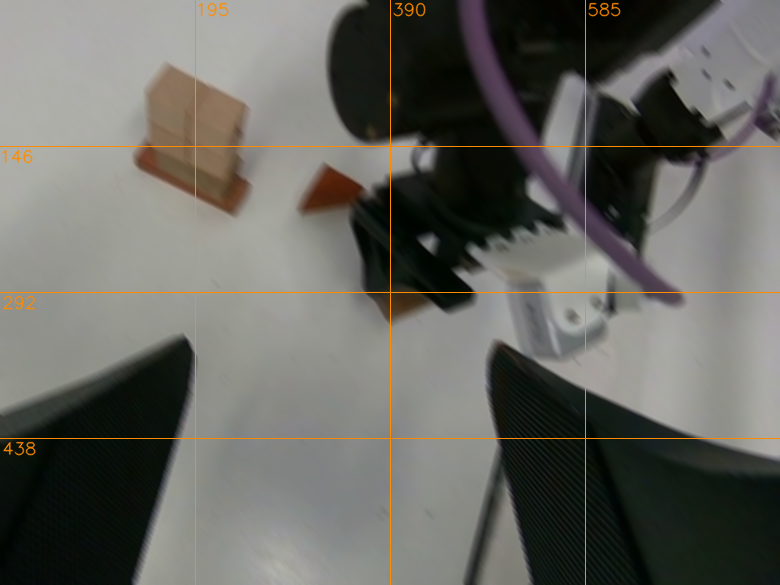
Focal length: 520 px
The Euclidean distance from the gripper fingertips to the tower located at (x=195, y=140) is 27.0 cm.
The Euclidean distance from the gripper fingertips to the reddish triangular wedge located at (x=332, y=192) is 31.6 cm.
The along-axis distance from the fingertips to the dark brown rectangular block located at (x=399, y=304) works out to 15.8 cm.
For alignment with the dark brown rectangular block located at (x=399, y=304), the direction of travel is right.
